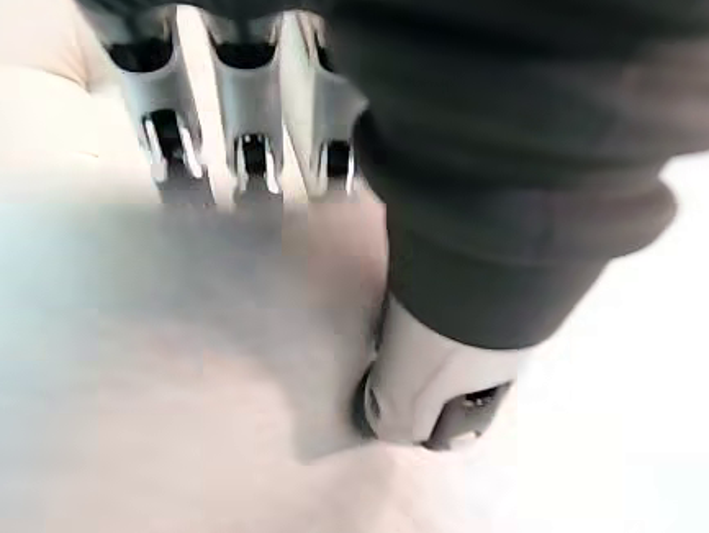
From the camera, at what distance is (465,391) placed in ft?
0.350

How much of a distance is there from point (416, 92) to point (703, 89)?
0.028 m

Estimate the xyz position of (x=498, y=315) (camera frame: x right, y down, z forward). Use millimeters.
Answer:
(23, 8, 83)

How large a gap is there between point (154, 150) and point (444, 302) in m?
0.096

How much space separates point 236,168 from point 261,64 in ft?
0.145

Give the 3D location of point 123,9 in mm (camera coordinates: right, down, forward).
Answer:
(-30, -33, 63)

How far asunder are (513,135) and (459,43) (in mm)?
11

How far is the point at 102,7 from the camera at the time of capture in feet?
0.213

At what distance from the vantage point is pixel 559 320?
8.9cm

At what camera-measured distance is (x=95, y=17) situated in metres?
0.076

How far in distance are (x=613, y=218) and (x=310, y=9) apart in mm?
43

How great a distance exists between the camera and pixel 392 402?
0.441ft

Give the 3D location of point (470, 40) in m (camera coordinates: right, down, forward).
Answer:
(0.011, -0.021, 0.049)

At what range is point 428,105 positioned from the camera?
5.3cm

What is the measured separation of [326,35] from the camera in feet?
0.183

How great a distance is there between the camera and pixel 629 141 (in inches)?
2.13

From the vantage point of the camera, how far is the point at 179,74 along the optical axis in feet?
0.418
